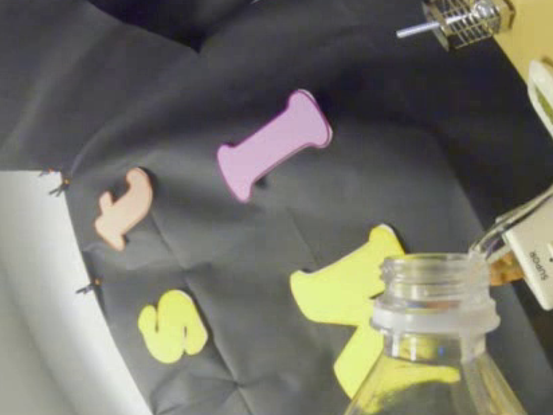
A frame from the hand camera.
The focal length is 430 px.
- Is pixel (203, 396) located more distant from the camera compared to pixel (320, 292)?
- Yes.
- From the viewpoint of this shot, is pixel (301, 321) under 200 cm away?
- Yes.
- Which one is closer to the lens, pixel (415, 14) or pixel (541, 363), in this image?
- Pixel (541, 363).
- Camera-to-pixel (478, 408) range?
- 7.5 cm.
- Now find how far pixel (470, 144) is from pixel (541, 363).
- 49.1 cm.
- From this vantage point, how far off is pixel (470, 144)?
- 72.7 cm.
